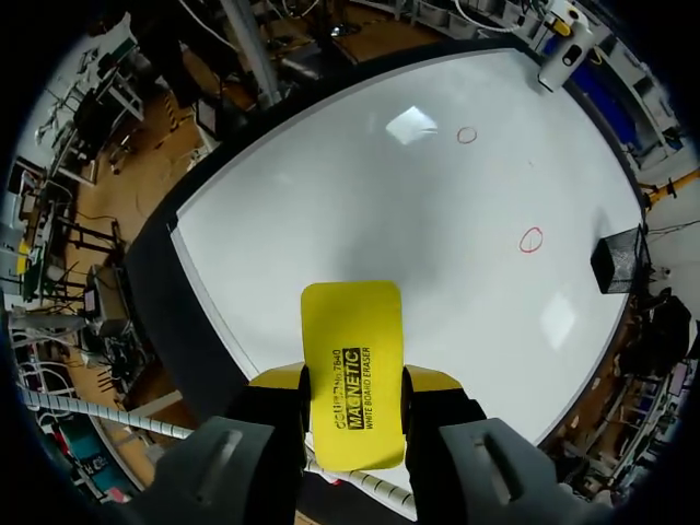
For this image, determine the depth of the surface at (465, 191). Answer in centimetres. Its depth is about 22.9 centimetres.
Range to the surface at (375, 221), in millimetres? That's 227 millimetres.
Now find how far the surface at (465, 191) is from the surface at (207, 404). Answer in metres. My estimate is 0.406 metres.
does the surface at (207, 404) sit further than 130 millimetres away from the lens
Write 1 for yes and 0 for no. 1
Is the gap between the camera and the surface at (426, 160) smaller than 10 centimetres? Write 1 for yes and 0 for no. 0
